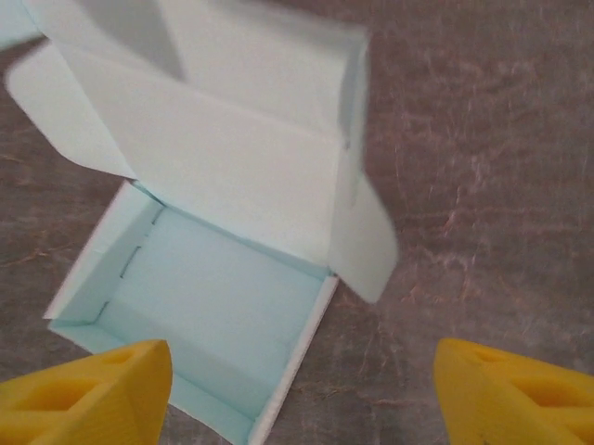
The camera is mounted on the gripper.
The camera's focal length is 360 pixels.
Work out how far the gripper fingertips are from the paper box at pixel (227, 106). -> 9.4 cm from the fingertips.
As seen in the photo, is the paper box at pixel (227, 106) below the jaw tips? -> No.
